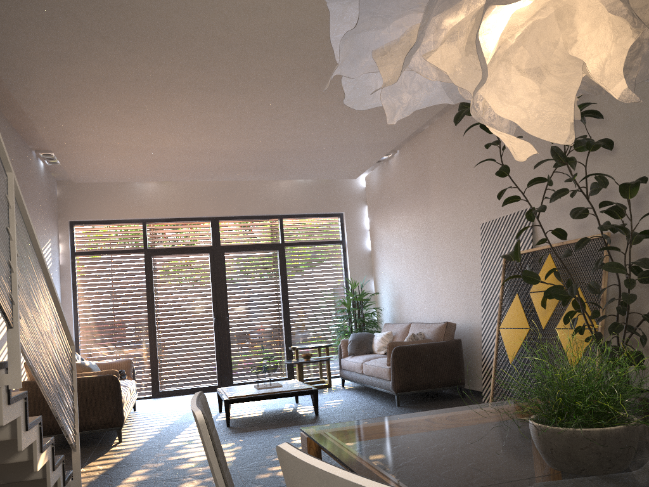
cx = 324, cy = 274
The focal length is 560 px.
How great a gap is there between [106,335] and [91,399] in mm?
3603

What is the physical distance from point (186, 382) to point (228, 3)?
6.55 meters

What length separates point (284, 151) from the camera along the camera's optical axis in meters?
7.83

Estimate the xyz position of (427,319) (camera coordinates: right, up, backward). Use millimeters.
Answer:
(1471, -640, -8013)

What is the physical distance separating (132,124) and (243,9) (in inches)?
106

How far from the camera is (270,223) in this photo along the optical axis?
983cm

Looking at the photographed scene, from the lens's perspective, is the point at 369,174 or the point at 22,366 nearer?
the point at 22,366

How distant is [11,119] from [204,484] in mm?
4733

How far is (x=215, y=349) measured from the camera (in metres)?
9.31

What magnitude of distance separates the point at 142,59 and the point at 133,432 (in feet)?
12.6

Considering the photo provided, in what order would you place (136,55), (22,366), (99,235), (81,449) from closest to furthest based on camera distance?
(136,55)
(81,449)
(22,366)
(99,235)

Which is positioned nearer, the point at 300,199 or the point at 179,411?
the point at 179,411

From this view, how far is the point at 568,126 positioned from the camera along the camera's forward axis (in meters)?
1.22

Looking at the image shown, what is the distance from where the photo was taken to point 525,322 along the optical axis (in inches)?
213

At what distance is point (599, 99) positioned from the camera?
463cm

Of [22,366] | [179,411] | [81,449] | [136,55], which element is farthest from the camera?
[179,411]

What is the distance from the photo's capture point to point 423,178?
789 cm

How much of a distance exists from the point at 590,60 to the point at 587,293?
3827 mm

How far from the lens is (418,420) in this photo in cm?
199

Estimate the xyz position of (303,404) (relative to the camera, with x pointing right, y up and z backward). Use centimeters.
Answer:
(-27, -166, -718)

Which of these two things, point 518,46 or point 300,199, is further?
point 300,199

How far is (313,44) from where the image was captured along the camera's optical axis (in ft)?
15.8

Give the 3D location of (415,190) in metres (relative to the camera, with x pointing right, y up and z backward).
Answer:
(1.32, 1.22, -8.16)
